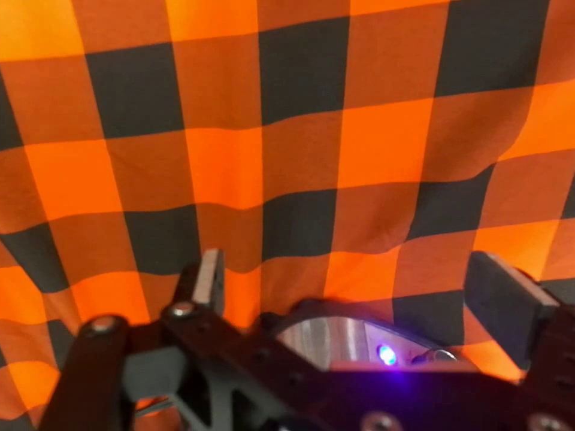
Please tell me the depth of the point at <232, 235> as seen from the camera. Measure in m. I'd say 0.230 m.
Estimate the camera's range to the point at <290, 315>. Measure in m. Around 0.248 m.
What's the depth of the point at <41, 110> in this frame (m)? 0.200 m.
